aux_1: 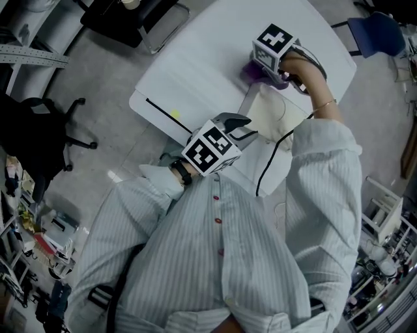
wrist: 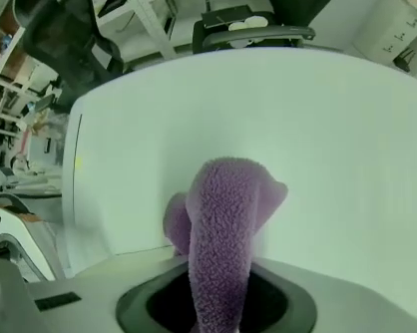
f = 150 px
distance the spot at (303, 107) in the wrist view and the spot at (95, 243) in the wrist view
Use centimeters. 41.0
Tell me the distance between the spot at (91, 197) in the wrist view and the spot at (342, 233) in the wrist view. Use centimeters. 41.0
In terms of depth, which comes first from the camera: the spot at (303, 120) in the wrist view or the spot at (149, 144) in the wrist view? spot at (303, 120) in the wrist view
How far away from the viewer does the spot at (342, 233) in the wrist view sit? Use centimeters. 15.5
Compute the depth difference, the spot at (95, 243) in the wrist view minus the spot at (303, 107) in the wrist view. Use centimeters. 3.8
